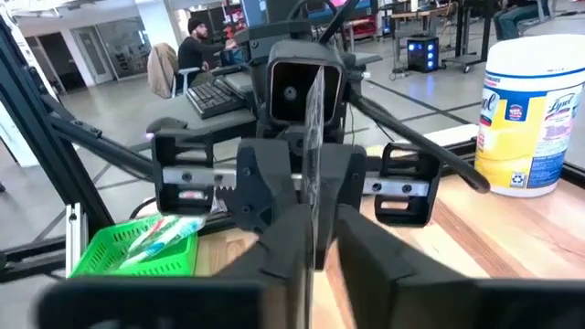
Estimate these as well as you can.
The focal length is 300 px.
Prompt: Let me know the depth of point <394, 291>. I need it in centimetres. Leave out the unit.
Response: 5.9

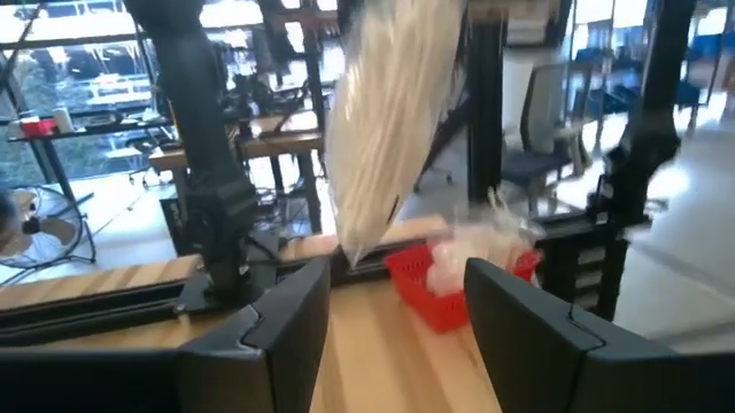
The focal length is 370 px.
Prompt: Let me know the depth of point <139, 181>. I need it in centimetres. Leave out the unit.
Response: 400.2

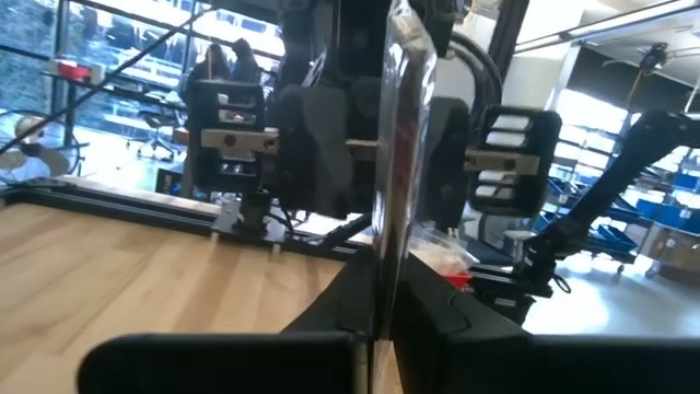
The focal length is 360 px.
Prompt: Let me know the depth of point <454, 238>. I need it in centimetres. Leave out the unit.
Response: 65.8

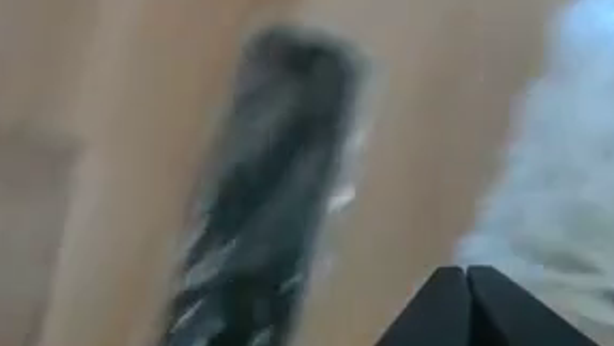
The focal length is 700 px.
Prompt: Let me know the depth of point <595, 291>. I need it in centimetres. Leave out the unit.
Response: 15.9

